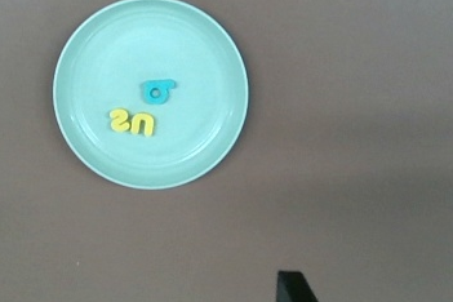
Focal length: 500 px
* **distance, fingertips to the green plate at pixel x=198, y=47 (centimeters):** 37.3
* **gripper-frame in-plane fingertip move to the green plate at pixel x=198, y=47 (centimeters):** right: 4.6, up: 7.3
